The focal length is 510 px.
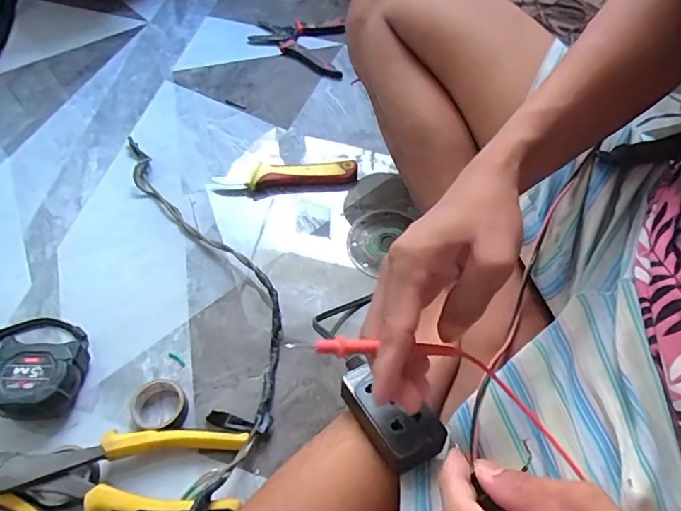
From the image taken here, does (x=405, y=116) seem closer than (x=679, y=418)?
No

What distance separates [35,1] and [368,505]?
82.9 centimetres

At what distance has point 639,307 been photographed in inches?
12.79

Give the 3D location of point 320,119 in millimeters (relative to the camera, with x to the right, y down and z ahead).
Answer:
(-26, -180, 679)

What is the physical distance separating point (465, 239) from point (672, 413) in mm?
170

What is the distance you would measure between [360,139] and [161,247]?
0.279m

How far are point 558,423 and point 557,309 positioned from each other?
11.9 centimetres

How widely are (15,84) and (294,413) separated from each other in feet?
1.860

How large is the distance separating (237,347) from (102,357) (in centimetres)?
12.2

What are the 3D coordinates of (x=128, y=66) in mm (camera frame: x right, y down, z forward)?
(-280, -251, 698)

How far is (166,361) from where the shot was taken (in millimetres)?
481

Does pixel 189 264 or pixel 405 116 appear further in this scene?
pixel 189 264

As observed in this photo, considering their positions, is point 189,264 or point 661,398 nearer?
point 661,398

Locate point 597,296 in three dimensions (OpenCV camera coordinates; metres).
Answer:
(0.190, 0.030, 0.359)

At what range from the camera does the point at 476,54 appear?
0.484 metres

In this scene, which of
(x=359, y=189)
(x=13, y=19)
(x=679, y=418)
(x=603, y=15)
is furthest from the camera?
(x=13, y=19)

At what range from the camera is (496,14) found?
472 mm

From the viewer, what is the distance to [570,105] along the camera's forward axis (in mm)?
323

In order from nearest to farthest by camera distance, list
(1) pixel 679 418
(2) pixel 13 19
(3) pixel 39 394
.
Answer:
(1) pixel 679 418
(3) pixel 39 394
(2) pixel 13 19

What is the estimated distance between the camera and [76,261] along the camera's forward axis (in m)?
0.541

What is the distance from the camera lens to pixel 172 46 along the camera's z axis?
2.431 ft

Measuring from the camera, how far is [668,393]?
296mm

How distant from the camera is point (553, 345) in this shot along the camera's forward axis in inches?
14.14
